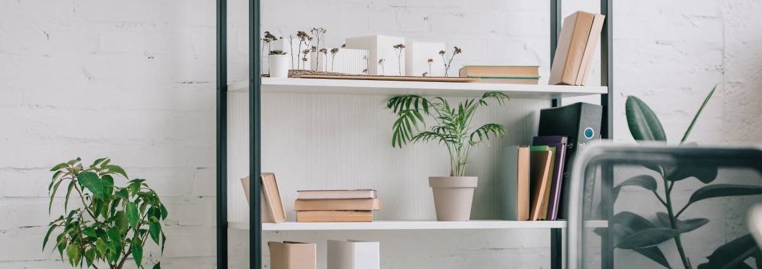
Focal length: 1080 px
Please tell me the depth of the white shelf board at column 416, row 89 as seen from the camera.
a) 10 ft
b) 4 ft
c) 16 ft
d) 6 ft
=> a
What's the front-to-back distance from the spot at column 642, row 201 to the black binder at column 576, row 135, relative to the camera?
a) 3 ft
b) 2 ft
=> a
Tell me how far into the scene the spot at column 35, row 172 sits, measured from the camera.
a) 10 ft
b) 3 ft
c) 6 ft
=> a
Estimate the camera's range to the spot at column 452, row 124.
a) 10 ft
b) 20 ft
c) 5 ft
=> a
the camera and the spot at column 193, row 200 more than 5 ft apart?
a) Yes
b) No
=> a
